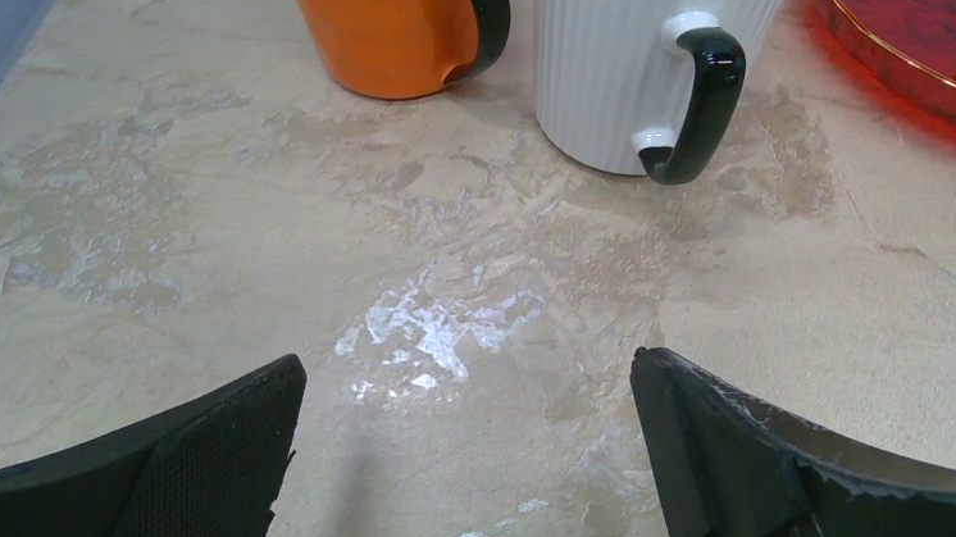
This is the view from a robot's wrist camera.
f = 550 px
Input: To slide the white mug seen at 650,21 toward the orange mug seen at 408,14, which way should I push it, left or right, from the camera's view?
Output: left
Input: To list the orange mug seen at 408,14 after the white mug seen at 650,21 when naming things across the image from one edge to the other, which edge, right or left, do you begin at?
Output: right
